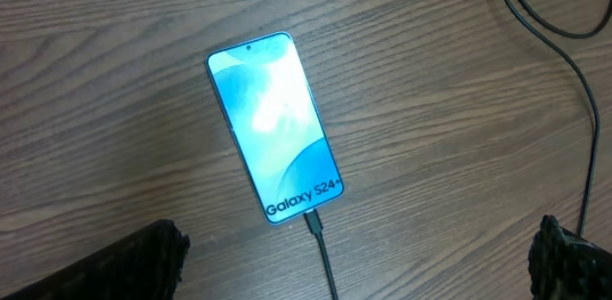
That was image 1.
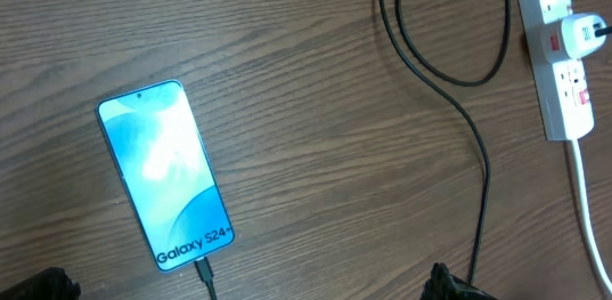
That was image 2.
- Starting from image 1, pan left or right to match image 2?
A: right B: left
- A
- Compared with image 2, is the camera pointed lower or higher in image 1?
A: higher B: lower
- B
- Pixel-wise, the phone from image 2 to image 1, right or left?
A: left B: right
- B
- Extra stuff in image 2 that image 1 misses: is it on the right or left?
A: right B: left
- A
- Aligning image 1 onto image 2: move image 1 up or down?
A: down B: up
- A
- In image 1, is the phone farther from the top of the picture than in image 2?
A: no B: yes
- A
